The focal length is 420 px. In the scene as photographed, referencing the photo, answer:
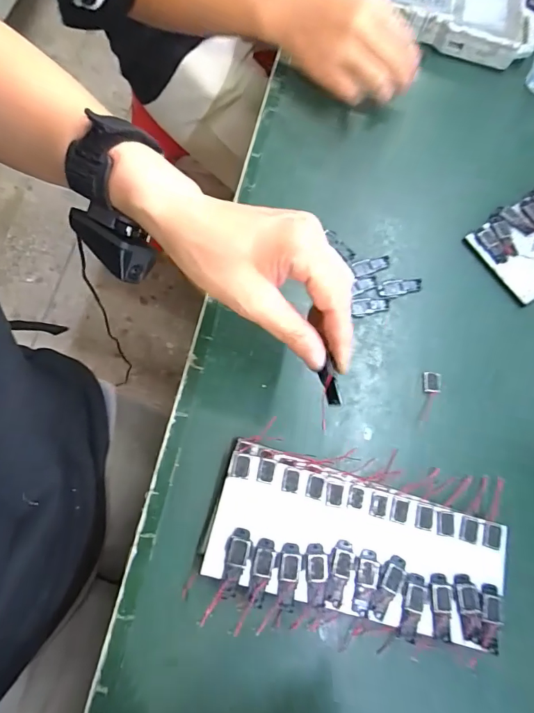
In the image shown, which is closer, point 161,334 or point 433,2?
point 433,2

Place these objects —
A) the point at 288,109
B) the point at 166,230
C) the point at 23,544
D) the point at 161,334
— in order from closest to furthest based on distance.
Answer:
1. the point at 166,230
2. the point at 23,544
3. the point at 288,109
4. the point at 161,334

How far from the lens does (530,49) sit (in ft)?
1.495

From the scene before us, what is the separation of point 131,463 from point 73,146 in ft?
0.954

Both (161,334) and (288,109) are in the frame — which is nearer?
(288,109)

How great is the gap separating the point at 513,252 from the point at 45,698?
1.935 ft

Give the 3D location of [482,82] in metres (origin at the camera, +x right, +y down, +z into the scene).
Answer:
(0.236, -0.300, 0.458)

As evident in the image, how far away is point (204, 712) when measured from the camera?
0.859ft

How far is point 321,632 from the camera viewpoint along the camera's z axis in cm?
27.9

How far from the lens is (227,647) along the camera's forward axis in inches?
10.80

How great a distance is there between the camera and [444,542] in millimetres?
290

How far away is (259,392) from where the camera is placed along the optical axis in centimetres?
32.6

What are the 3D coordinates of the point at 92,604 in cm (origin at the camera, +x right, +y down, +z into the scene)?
(-18.4, 26.0, 43.8)

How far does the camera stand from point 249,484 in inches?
11.39

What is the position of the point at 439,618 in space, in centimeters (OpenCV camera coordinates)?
(11.3, 17.1, 27.3)

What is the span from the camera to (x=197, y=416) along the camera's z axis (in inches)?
12.38

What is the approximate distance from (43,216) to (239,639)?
119.1 cm

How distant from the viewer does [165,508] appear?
11.69 inches

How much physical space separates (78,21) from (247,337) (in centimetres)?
47.0

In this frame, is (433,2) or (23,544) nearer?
(23,544)

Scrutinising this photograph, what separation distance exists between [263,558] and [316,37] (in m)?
0.426

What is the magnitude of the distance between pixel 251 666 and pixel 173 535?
0.097m

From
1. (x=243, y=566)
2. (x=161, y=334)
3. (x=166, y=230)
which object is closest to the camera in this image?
(x=166, y=230)
